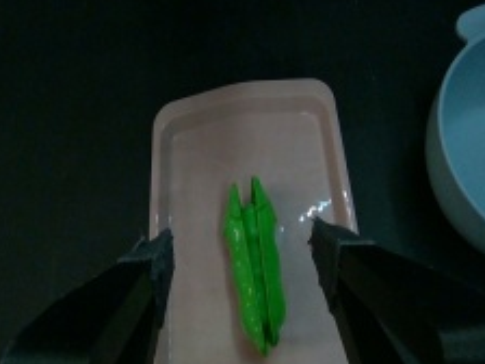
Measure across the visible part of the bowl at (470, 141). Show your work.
Physical size ~ 16.6 cm
Edges: (463, 14), (463, 237)
Apparent size = 237 - 14 = 223 px
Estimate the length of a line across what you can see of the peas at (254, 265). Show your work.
Physical size ~ 3.1 cm
Edges: (233, 268), (281, 263)
Apparent size = sqrt((281 - 233)**2 + (268 - 263)**2) = 48 px
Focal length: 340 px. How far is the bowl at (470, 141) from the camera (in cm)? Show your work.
Depth = focal length * physical size / apparent size = 340 * 16.6 / 223 = 25.3 cm
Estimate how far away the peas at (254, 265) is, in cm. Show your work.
Depth = focal length * physical size / apparent size = 340 * 3.1 / 48 = 22.0 cm
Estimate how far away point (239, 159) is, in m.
0.264
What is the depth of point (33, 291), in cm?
24.8
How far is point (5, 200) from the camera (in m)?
0.275
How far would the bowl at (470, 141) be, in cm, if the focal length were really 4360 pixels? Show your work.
Depth = focal length * physical size / apparent size = 4360 * 16.6 / 223 = 324.6 cm
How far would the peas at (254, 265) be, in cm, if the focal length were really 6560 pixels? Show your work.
Depth = focal length * physical size / apparent size = 6560 * 3.1 / 48 = 423.7 cm
